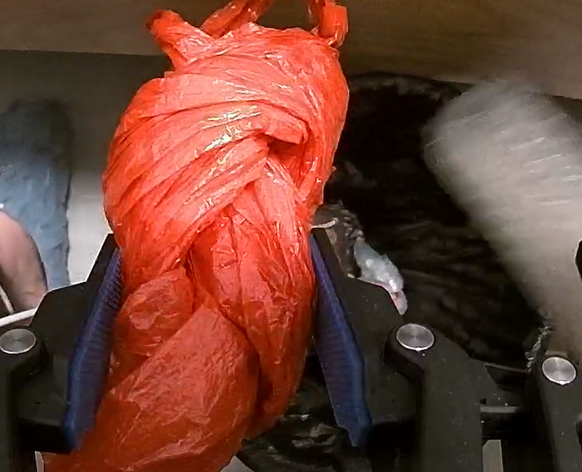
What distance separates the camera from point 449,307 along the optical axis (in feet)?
1.486

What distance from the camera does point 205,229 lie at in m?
0.096

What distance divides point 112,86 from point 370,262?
1.133 ft

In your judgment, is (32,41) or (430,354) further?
(32,41)

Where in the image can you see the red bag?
(218,246)

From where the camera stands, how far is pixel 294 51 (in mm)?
119

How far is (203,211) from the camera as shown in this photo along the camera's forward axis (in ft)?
0.312

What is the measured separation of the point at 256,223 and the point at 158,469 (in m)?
0.051

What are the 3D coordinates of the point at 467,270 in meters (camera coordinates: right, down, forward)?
(0.160, 0.036, 0.430)

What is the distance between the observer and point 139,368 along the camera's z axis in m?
0.085

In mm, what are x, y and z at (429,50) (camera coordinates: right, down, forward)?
(88, -110, 283)

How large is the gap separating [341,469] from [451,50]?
10.63 inches

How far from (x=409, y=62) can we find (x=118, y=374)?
275 millimetres

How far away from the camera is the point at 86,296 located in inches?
3.42

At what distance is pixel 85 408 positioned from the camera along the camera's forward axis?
0.073m

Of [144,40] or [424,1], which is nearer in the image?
[424,1]

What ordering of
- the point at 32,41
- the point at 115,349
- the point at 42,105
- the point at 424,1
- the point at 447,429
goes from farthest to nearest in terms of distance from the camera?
the point at 42,105 → the point at 32,41 → the point at 424,1 → the point at 115,349 → the point at 447,429

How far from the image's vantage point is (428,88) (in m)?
0.322
